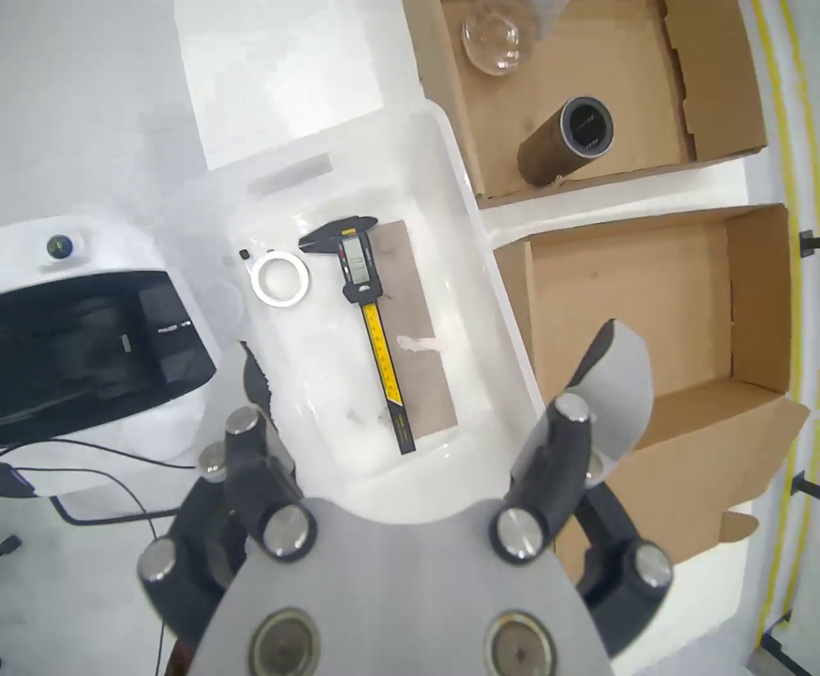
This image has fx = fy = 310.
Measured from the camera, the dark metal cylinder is 9.1in away.
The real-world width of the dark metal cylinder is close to 2.0in.
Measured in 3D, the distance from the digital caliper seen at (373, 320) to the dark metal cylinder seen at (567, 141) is 8.5in.
